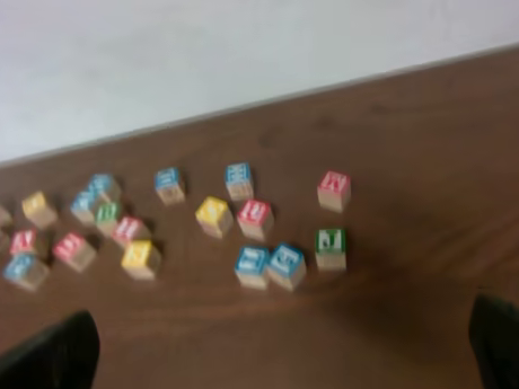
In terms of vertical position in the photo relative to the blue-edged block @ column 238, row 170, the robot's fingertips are further down.
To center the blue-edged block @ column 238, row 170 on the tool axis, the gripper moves 4.7cm left and 8.6cm down.
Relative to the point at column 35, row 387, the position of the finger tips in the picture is higher.
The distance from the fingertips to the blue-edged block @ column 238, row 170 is 37.8cm.
